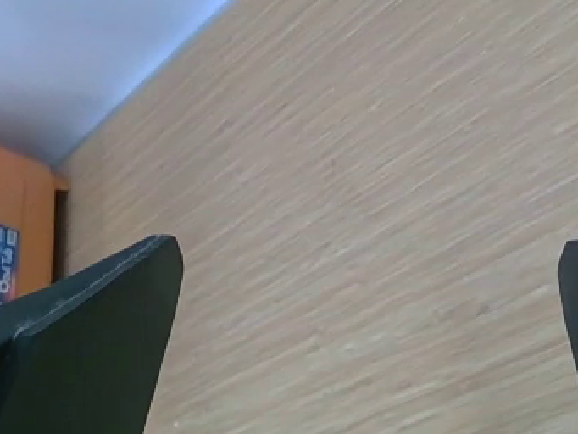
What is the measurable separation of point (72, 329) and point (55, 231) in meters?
0.821

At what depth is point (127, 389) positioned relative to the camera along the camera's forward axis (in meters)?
0.129

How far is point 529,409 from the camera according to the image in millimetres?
351

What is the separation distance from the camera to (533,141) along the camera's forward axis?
395 mm

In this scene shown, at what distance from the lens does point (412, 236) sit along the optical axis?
44.6 cm

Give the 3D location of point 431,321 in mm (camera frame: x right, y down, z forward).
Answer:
(90, 66, 415)

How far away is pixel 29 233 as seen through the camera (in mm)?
826

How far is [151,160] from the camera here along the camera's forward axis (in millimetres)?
758

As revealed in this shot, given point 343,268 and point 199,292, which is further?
point 199,292

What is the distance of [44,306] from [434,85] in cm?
40.6

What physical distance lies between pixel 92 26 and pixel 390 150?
0.464 m

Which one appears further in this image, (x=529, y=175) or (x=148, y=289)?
(x=529, y=175)

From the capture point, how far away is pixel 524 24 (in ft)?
1.392

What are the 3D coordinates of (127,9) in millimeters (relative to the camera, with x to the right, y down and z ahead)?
(-182, -238, 776)

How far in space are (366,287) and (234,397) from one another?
5.91 inches

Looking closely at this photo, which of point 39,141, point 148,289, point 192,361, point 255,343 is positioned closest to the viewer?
point 148,289

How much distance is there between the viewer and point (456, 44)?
0.466m

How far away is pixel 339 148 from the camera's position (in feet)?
1.733

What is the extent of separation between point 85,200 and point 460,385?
59.3 cm

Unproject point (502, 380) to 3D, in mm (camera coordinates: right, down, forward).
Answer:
(121, 93, 368)

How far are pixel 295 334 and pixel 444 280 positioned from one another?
5.38 inches

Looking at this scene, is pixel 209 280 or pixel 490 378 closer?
pixel 490 378

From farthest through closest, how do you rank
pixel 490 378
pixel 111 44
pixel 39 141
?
pixel 39 141 → pixel 111 44 → pixel 490 378
